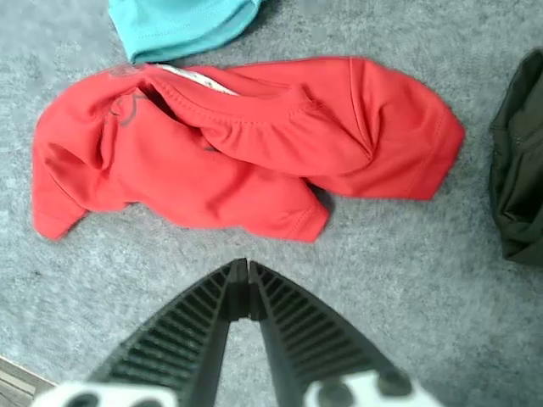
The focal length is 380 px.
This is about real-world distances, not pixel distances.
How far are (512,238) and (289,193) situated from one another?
13.9 centimetres

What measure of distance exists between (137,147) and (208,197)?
2.04 inches

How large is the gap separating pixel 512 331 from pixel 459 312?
0.035m

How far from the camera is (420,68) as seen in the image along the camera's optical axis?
0.814 ft

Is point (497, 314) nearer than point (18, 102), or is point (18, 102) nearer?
point (497, 314)

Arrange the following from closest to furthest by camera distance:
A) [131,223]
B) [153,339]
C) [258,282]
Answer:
[153,339] < [258,282] < [131,223]

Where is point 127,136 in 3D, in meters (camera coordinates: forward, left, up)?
(0.230, 0.085, 0.041)

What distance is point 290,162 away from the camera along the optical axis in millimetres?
234

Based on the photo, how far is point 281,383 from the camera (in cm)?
8.6

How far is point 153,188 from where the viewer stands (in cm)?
24.6

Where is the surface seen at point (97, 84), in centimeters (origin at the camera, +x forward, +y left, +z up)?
(23.5, 10.5, 7.4)

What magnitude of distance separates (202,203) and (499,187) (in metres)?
0.184

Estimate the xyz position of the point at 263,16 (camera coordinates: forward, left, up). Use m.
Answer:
(0.266, 0.004, 0.130)

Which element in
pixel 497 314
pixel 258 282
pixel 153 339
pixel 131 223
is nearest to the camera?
pixel 153 339

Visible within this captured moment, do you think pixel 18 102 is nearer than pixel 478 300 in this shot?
No

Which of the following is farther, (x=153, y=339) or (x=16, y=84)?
(x=16, y=84)

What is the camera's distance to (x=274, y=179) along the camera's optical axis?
23.9 cm

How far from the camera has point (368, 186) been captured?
9.68 inches

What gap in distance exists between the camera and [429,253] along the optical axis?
24.9cm

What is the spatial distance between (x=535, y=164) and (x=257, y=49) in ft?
0.626

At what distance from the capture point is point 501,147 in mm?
235

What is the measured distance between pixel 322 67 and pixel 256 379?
0.719ft

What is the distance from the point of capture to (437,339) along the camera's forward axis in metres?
0.251
